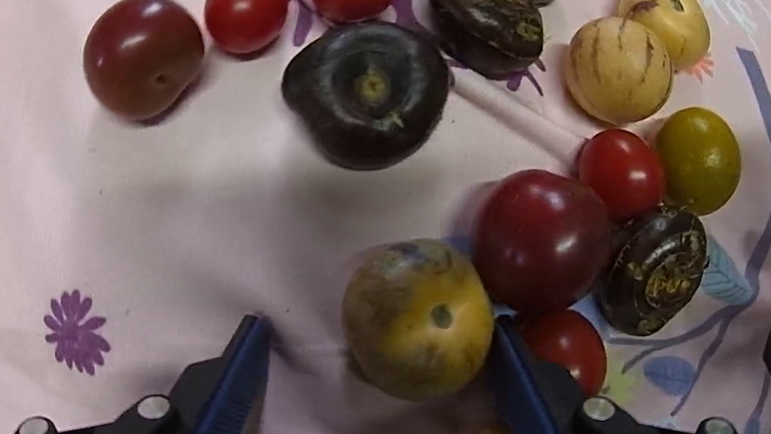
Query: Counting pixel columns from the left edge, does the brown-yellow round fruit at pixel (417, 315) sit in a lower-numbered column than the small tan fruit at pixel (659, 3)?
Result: yes
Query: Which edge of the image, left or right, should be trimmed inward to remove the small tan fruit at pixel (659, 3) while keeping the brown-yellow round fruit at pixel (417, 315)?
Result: right
